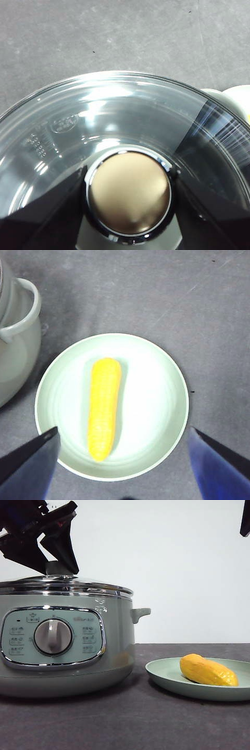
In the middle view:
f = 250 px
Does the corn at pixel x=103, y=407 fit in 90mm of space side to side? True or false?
true
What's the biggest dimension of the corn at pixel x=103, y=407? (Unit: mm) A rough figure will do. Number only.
132
